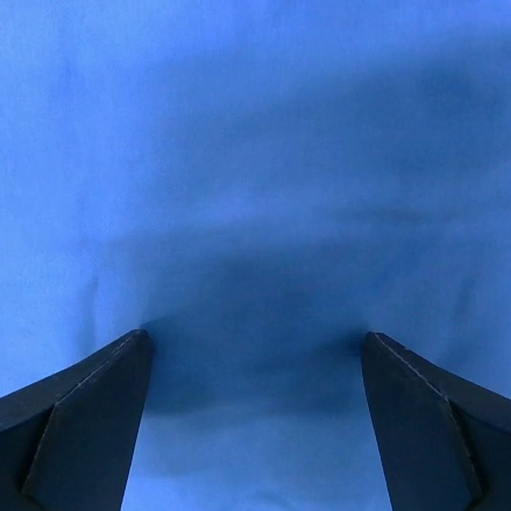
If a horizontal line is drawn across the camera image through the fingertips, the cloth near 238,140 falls above it.
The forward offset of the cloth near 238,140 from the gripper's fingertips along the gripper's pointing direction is 0.032 m.
